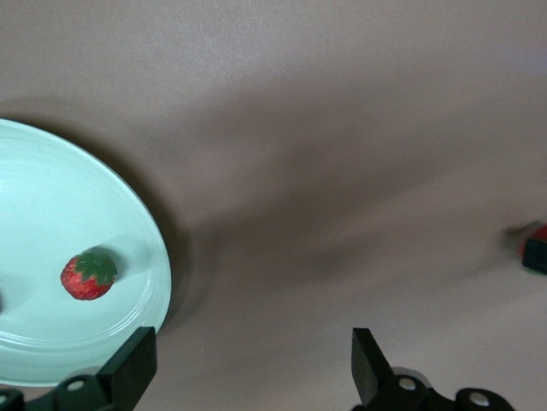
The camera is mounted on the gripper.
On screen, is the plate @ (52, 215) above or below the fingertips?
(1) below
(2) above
2
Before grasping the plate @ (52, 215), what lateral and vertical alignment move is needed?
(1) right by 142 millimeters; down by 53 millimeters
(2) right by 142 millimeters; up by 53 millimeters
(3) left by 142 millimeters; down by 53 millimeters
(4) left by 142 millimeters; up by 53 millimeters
4
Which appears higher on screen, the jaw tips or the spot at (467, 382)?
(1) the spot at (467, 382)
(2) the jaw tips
2
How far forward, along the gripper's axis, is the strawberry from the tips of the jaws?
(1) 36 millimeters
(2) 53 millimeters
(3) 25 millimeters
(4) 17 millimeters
2
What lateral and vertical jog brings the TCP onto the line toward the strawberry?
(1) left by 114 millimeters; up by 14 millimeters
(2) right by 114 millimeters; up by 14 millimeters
1
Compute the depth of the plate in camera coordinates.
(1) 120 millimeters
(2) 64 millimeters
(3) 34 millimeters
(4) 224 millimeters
4
